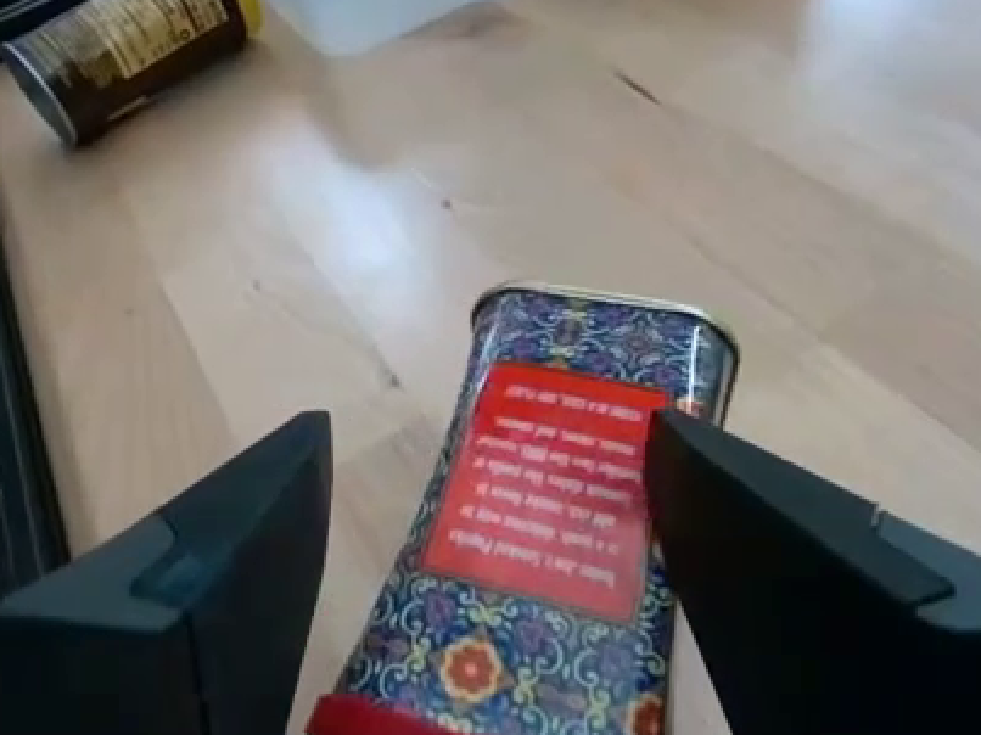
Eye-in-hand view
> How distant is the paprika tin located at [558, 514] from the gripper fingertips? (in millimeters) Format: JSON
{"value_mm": 12}
